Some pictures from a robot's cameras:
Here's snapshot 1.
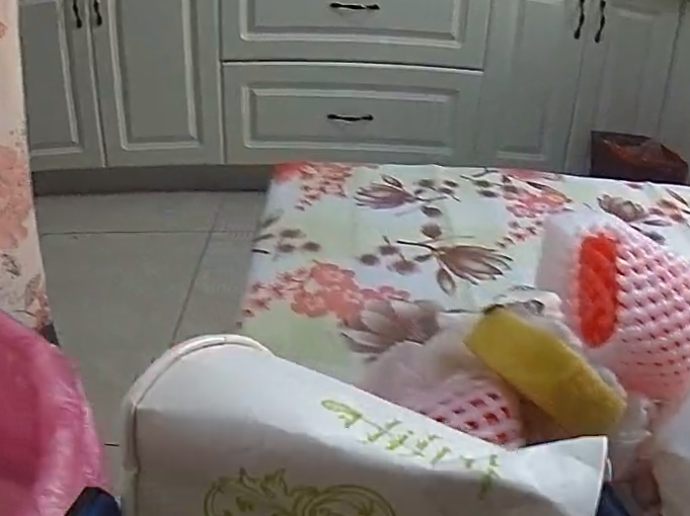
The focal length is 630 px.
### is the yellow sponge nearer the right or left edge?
Right.

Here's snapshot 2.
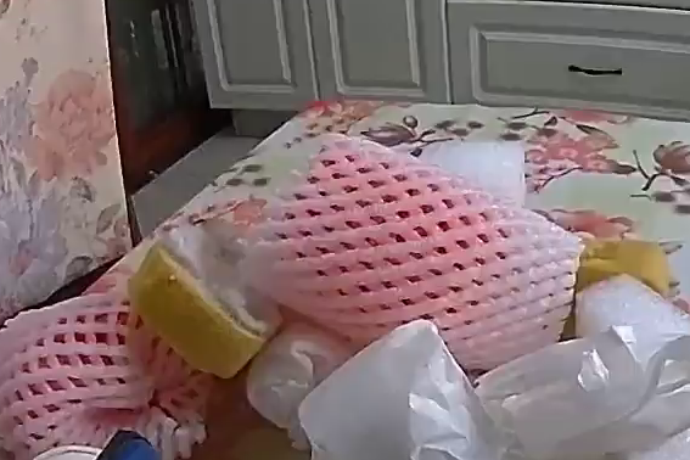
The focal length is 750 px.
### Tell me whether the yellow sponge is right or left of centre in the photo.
Left.

